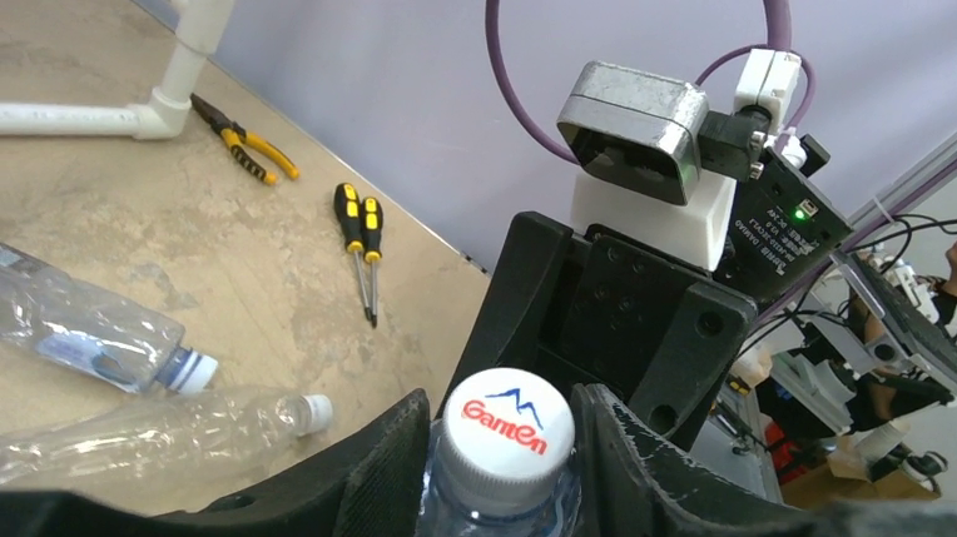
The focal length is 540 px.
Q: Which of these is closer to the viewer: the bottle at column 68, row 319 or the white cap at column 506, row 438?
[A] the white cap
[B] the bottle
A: A
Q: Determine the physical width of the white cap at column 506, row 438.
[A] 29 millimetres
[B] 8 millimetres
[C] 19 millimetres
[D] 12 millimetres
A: A
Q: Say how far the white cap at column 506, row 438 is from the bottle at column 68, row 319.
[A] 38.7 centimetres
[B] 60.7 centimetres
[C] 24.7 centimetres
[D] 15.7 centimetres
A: A
